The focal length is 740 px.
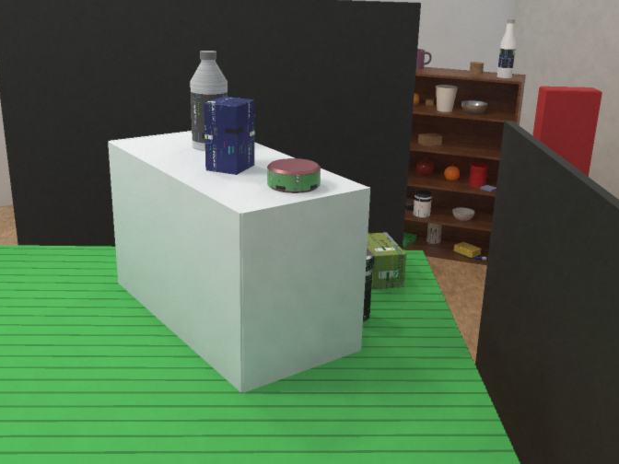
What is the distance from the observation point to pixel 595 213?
115.3 centimetres

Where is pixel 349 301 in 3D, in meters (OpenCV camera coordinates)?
(0.067, 0.117, 1.234)

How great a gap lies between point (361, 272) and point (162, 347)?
369 millimetres

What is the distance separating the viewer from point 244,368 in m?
1.14

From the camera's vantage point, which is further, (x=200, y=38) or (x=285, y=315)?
(x=200, y=38)

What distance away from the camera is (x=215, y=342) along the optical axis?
119.9cm

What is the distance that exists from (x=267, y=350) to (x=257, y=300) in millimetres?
93

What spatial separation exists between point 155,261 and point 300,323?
0.32 m

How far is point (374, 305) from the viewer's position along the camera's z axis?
1456 millimetres

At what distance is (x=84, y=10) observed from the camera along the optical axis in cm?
184.9

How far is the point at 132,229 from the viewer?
4.603 feet

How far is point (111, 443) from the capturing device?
3.384ft

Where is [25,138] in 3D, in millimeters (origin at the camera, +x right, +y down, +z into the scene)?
(-748, -246, 1959)

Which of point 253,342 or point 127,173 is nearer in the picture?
point 253,342

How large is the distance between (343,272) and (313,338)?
0.392 ft

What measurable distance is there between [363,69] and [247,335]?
39.83 inches

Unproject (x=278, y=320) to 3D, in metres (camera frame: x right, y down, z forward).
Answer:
(-0.048, 0.139, 1.153)

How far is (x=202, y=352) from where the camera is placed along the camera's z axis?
124.7cm

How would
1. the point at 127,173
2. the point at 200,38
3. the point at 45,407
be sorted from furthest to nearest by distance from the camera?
the point at 200,38, the point at 127,173, the point at 45,407

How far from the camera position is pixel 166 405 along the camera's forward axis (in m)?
1.12

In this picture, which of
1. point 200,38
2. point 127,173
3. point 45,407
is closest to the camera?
point 45,407

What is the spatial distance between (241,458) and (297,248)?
0.32m
